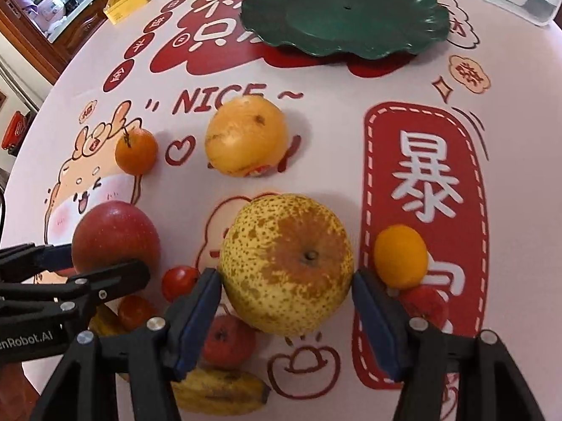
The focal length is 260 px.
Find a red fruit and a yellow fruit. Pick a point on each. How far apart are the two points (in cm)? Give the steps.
Red fruit: at (115, 231), depth: about 13.0 cm
Yellow fruit: at (286, 260), depth: about 10.4 cm
Offset across the image: about 10.3 cm
Depth offset = 13.0 - 10.4 = 2.6 cm
Total distance = sqrt(offset across the image^2 + depth offset^2) = sqrt(10.3^2 + 2.6^2) = 10.6 cm
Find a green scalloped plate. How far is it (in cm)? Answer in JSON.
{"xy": [368, 14], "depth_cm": 22.2}
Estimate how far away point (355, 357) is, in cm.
13.3
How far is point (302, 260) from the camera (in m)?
0.106
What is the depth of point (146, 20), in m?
0.336
